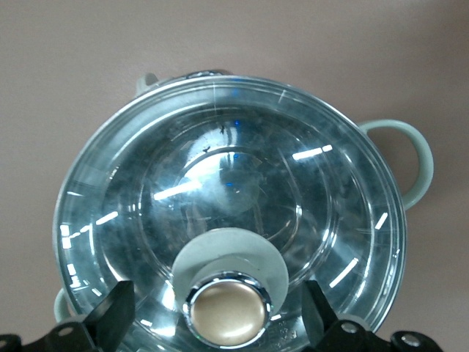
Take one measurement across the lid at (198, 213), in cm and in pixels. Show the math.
True size ≈ 22.5 cm
Opposite edges: (56, 213), (403, 213)
Apparent size = 403 - 56 = 347 px
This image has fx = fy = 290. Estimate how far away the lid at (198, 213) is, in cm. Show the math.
Distance from the camera = focal length * true size / apparent size = 290 * 22.5 / 347 = 18.8 cm
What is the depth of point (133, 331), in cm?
18.5
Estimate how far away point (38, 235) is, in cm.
34.3
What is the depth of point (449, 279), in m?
0.349
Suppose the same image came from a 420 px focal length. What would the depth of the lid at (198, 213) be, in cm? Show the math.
Distance from the camera = focal length * true size / apparent size = 420 * 22.5 / 347 = 27.2 cm
